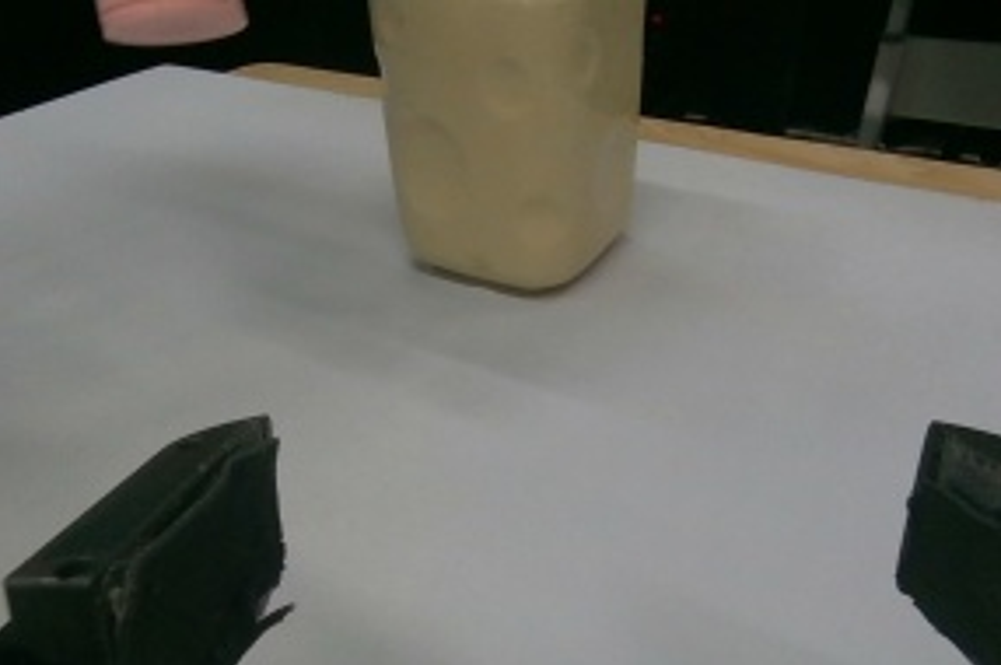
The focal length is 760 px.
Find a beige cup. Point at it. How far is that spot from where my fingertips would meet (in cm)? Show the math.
Where the fingertips would meet: pixel (573, 463), depth ~ 11.2 cm
Beige cup: pixel (509, 131), depth ~ 26.0 cm
Ahead = object depth - fingertip depth = 26.0 - 11.2 = 14.8 cm
Right of the fingertips ~ -1.0 cm
Down from the fingertips ~ -10.5 cm
Total distance = sqrt(ahead**2 + right**2 + down**2) = sqrt(14.8**2 + (-1.0)**2 + (-10.5)**2) = 18.2 cm
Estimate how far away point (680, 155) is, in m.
0.420
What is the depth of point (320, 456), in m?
0.238
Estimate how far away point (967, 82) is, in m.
1.426
